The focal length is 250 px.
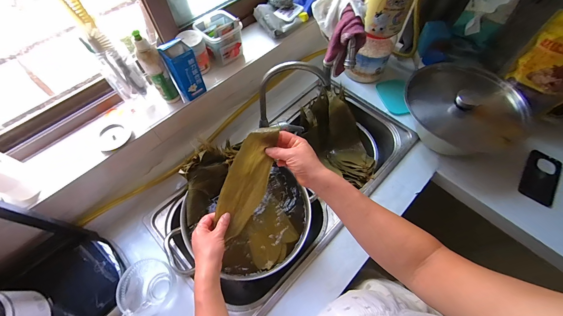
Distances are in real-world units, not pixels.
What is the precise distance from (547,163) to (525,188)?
0.437 ft

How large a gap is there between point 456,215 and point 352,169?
0.34m

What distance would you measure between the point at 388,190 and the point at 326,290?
0.31m

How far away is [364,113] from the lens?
0.85 metres

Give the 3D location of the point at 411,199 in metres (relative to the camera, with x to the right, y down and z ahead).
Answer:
(0.350, 0.112, 0.678)

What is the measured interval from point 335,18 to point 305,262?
1.901ft

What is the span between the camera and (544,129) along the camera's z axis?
0.74m

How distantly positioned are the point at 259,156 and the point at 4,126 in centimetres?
57.9

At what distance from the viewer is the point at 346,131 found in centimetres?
86.0

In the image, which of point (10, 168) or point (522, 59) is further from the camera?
point (522, 59)

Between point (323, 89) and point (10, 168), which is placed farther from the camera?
point (323, 89)

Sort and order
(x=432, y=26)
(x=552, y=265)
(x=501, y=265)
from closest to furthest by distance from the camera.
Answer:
(x=552, y=265) < (x=501, y=265) < (x=432, y=26)

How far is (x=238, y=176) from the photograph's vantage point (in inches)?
19.69

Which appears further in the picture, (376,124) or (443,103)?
(376,124)

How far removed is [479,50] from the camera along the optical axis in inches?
32.29

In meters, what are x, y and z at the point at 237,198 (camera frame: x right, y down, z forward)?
(-0.090, 0.083, 0.518)

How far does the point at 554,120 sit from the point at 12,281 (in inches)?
56.34

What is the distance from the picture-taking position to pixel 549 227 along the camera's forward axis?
641mm

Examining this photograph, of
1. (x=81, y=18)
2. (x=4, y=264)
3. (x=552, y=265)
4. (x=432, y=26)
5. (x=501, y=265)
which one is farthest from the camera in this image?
(x=432, y=26)

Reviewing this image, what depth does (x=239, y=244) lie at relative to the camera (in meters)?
0.59

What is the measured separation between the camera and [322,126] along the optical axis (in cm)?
84.4

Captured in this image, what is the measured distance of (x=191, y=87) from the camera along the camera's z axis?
61.4cm

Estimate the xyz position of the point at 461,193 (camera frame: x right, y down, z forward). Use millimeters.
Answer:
(504, 101, 705)
